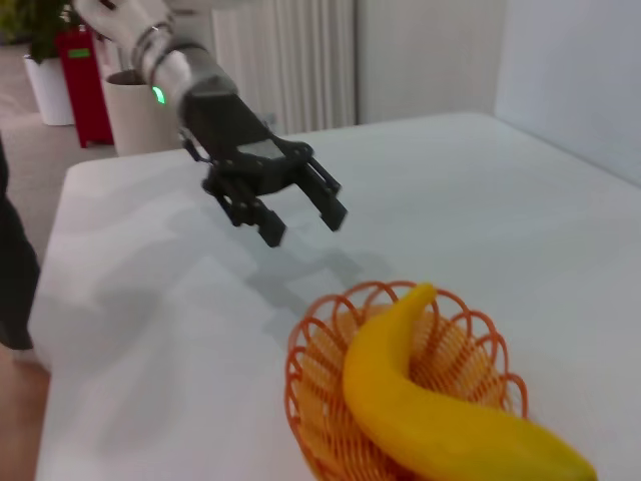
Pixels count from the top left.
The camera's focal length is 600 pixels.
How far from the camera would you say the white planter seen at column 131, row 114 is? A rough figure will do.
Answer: I'd say 217 cm.
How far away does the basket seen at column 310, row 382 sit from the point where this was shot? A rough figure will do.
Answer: It's 35 cm away.
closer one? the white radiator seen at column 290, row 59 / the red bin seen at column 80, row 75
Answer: The white radiator is in front.
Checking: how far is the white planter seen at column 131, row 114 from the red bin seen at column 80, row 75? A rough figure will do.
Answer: 80 cm
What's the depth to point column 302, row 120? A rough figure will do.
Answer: 171 cm.
